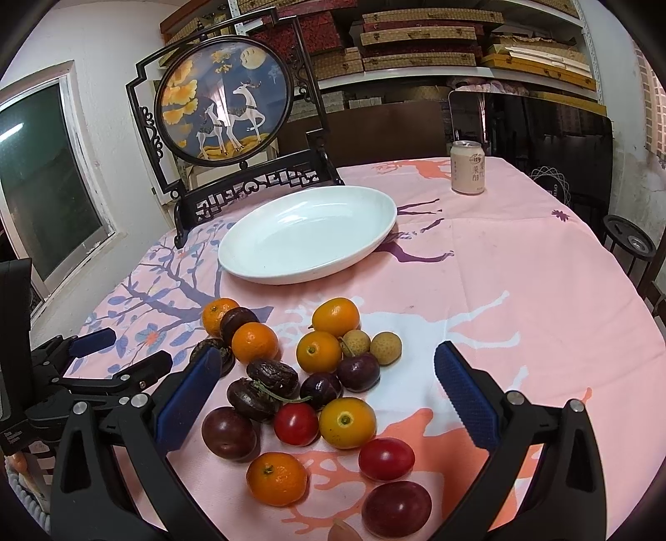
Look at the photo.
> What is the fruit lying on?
A patterned tablecloth.
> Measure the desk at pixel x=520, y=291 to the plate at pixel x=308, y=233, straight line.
293 mm
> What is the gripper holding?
The gripper isn't holding anything.
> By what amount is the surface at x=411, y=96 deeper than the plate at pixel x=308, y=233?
583 mm
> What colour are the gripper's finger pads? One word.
Blue
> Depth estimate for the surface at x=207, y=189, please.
513 mm
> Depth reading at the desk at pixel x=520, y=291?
200 mm
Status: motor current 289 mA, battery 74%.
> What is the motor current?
The motor current is 289 mA.
